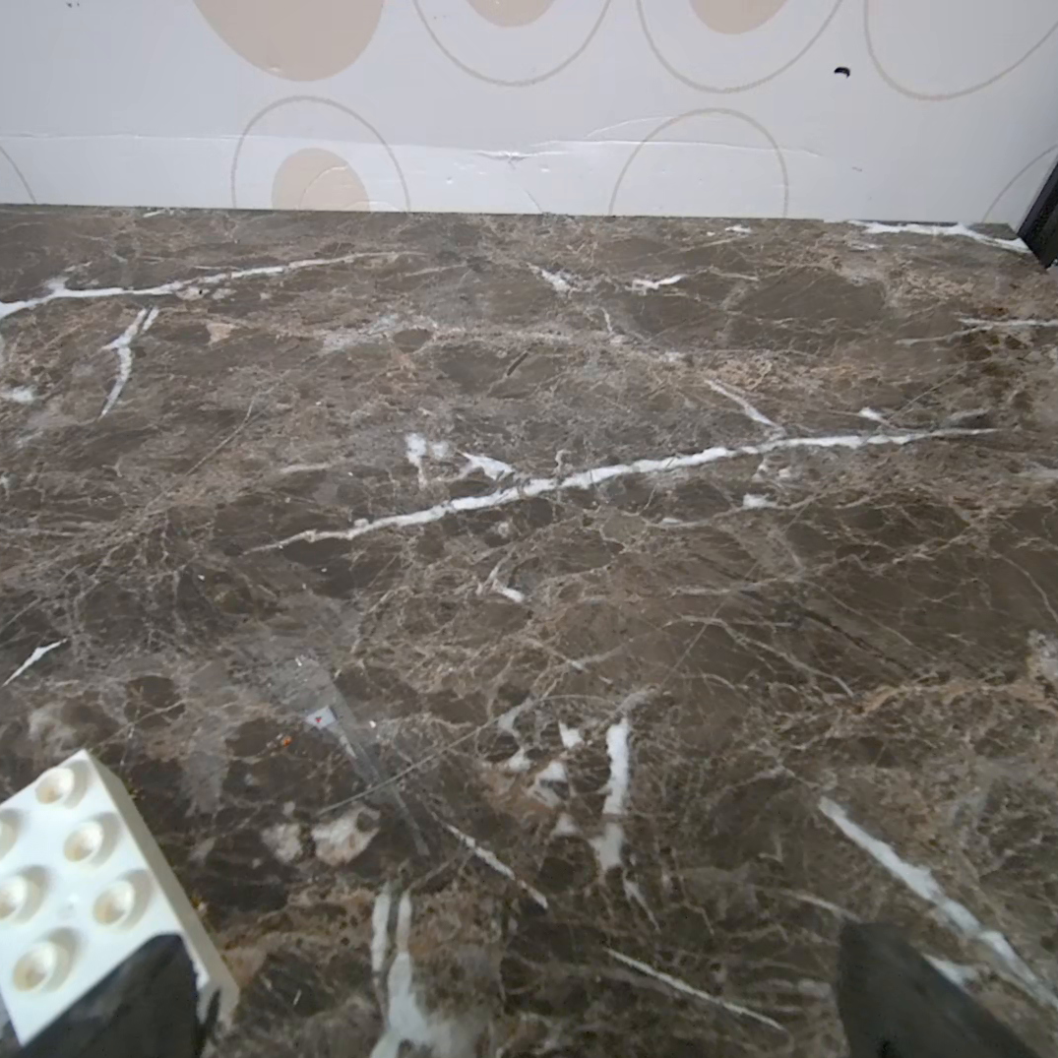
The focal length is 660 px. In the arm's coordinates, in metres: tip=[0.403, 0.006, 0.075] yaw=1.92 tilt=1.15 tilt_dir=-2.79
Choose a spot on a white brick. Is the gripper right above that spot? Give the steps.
White brick: at (78, 882)
Going straight down, the gripper lands at: (518, 1035)
Error right in the image ≈ -0.094 m
Error up in the image ≈ 0.022 m
Image right, in the arm's axes = (cos(yaw), sin(yaw)) = (cos(1.92), sin(1.92)) = (-0.342, 0.940)
Image up, in the arm's axes = (-sin(yaw), cos(yaw)) = (-0.940, -0.342)
Move = error right · image right + error up · image up = -0.094 · (-0.342, 0.940) + 0.022 · (-0.940, -0.342) = (0.011, -0.096) m
Goal = tip + move = (0.403, 0.006) + (0.011, -0.096) = (0.414, -0.090) m
Distance to move = √(0.011² + (-0.096)²) = 0.097 m
Lined up (within 0.02 m)? 0.097 ≥ 0.02, so no
